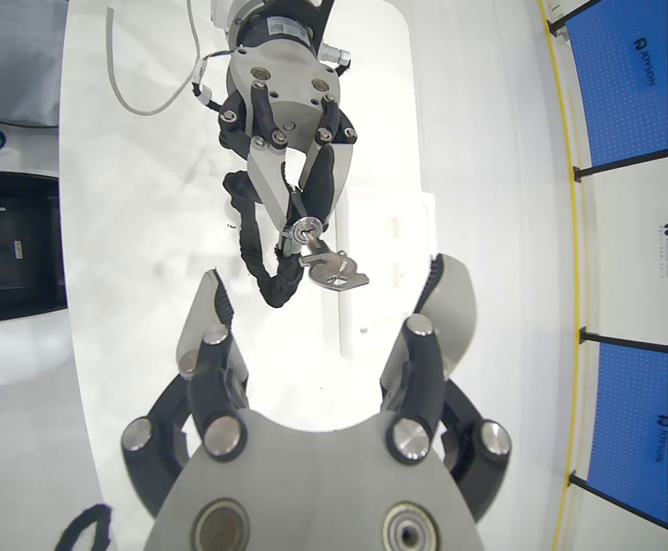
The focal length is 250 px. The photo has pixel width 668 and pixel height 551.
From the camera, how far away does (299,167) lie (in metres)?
0.426

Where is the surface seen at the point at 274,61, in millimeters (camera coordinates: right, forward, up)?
(-34, 162, 138)

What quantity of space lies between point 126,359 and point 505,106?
2.402 m

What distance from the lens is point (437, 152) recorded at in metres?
1.377

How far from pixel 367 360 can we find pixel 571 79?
3.502 metres

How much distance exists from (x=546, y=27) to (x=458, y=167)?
2.197 m

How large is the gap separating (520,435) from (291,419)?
2252mm

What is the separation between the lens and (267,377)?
1.337ft

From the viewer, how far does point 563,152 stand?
2021 mm

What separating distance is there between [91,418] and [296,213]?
41.2cm

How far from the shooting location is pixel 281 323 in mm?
417

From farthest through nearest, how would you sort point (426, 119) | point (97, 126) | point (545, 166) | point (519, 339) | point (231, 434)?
point (545, 166) > point (519, 339) > point (426, 119) > point (97, 126) > point (231, 434)

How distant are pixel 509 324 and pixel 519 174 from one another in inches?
42.13

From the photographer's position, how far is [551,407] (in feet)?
6.305

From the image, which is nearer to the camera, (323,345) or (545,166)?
(323,345)

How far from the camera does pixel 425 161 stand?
4.402 ft

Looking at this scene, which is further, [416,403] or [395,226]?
[395,226]

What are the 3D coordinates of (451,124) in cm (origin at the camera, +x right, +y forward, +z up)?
(74.3, 142.5, 83.3)

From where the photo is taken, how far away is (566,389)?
204.0 cm

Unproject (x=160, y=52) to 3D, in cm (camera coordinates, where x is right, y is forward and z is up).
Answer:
(-24.0, 33.7, 31.0)

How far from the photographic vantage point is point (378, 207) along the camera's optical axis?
0.453 meters

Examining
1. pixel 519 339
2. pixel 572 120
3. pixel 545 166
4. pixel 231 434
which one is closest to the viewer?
pixel 231 434
